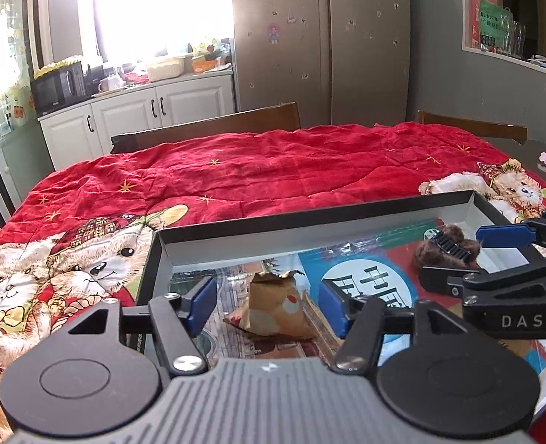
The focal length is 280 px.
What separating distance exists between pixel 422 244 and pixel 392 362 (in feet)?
0.531

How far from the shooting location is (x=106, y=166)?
398 mm

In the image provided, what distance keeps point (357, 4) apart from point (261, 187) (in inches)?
49.44

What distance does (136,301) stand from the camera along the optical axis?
15.4cm

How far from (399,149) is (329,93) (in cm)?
95.2

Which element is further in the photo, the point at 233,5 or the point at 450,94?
the point at 450,94

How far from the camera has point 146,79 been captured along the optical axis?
1.460 metres

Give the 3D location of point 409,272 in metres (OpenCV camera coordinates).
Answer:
(0.111, 0.042, 0.207)

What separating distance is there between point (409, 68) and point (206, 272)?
160.1 cm

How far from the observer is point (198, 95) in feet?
4.812

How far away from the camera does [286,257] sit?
22.8cm

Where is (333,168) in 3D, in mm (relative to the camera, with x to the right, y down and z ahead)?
(82, -73, 370)

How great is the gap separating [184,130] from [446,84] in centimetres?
122.6

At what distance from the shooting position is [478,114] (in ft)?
2.969

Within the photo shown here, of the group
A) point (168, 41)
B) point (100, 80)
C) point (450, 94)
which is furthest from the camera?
point (168, 41)

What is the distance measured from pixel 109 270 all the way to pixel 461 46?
146.4 cm

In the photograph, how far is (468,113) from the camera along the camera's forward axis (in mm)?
963

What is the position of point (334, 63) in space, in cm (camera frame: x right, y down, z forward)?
(29.6, -75.1, 115.2)

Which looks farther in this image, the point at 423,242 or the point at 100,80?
the point at 100,80

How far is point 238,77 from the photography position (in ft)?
3.729

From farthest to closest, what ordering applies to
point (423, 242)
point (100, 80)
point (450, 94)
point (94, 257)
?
point (100, 80) → point (450, 94) → point (94, 257) → point (423, 242)

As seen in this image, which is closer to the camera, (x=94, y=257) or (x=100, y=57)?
(x=94, y=257)

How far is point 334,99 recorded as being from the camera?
1.252 m
